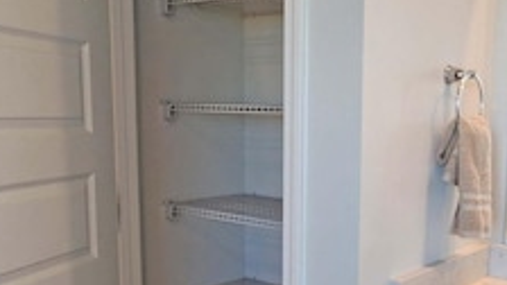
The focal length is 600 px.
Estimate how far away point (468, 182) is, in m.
1.505
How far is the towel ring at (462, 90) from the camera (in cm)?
161.5
